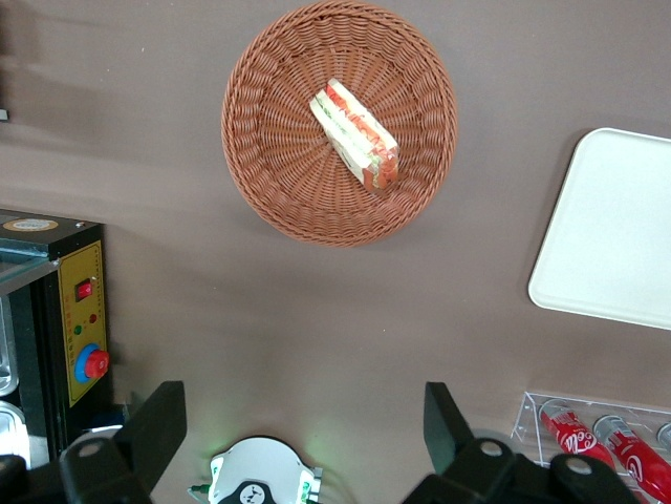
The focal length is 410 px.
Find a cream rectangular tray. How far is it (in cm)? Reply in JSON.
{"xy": [618, 232], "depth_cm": 57.9}
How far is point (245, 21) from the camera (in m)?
0.516
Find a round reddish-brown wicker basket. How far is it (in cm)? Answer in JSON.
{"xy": [273, 158], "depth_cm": 56.1}
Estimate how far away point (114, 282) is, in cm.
63.9
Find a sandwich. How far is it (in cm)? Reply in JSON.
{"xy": [353, 134], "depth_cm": 46.1}
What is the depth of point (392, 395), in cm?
68.5
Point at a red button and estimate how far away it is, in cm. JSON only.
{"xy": [91, 318], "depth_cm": 60.6}
